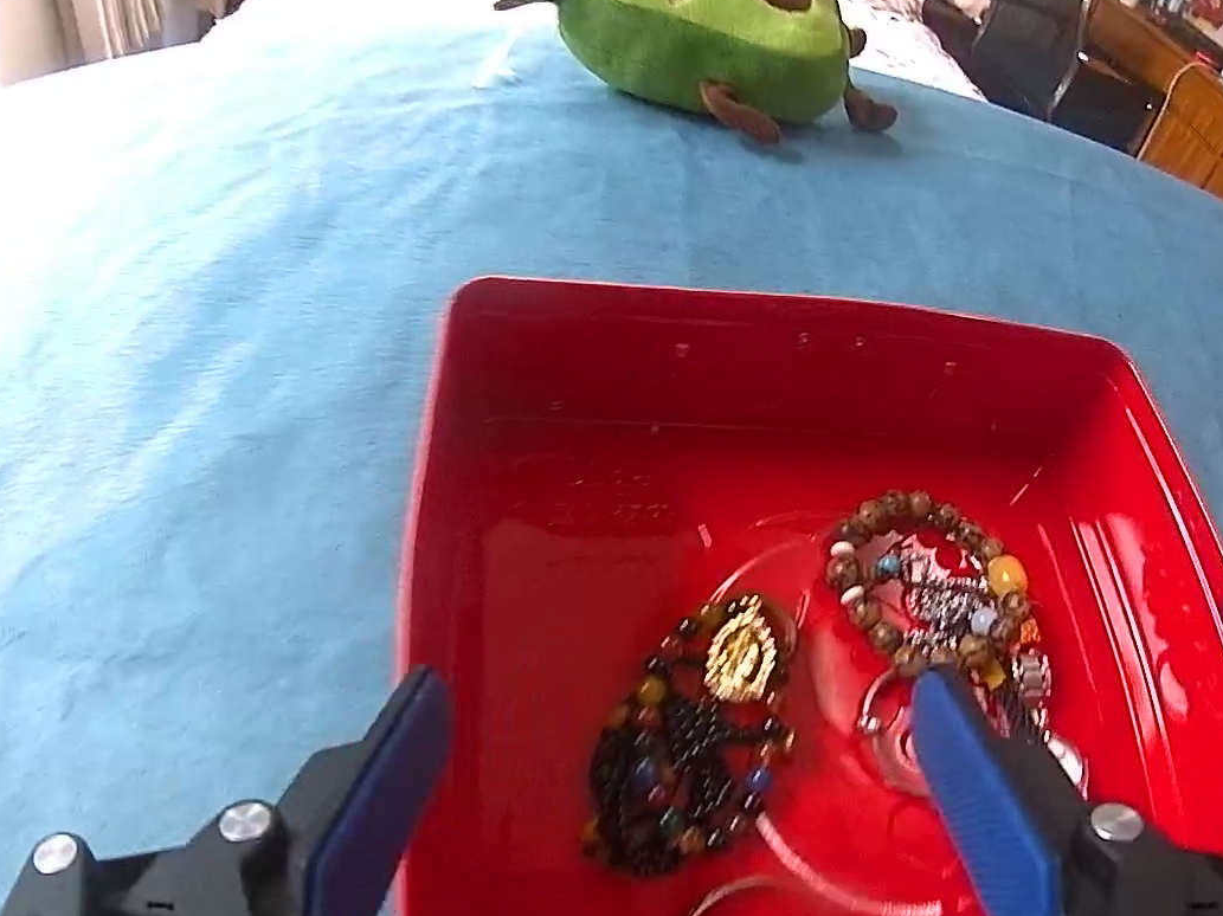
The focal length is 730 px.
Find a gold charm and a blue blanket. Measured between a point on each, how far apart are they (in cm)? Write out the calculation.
Gold charm: pixel (740, 659), depth ≈ 21.1 cm
Blue blanket: pixel (76, 414), depth ≈ 22.6 cm
Offset across the image ≈ 28.3 cm
Depth offset = 22.6 - 21.1 = 1.5 cm
Total distance = √(offset across the image² + depth offset²) = √(28.3² + 1.5²) = 28.3 cm
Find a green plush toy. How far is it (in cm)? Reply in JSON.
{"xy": [740, 40], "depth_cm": 35.6}
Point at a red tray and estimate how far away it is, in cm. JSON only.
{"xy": [616, 446], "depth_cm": 26.2}
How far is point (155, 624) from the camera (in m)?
0.192
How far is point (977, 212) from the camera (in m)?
0.407
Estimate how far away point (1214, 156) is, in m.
1.534
